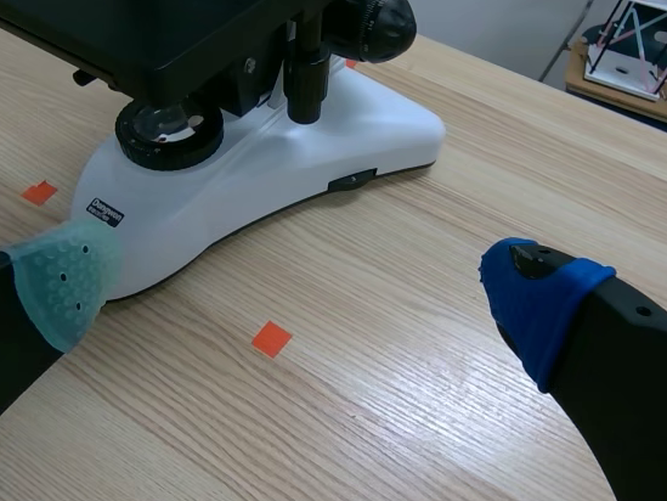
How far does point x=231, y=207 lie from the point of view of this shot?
I'd say 0.313 meters.
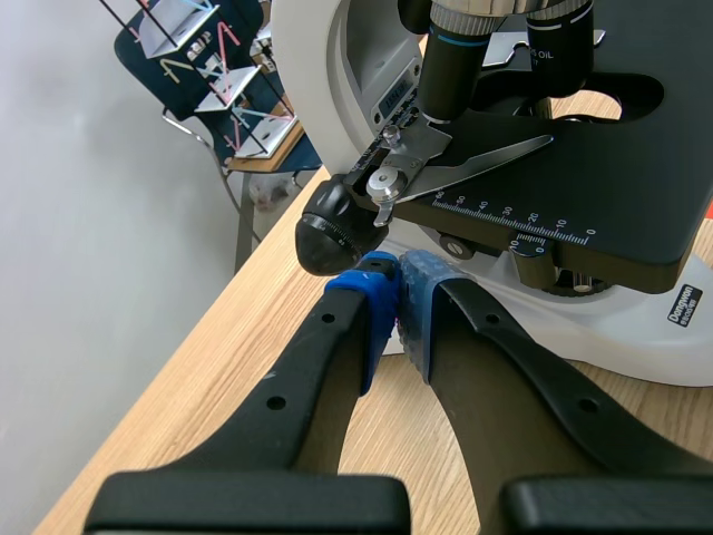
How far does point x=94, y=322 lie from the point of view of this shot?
I'd say 1.140 meters.
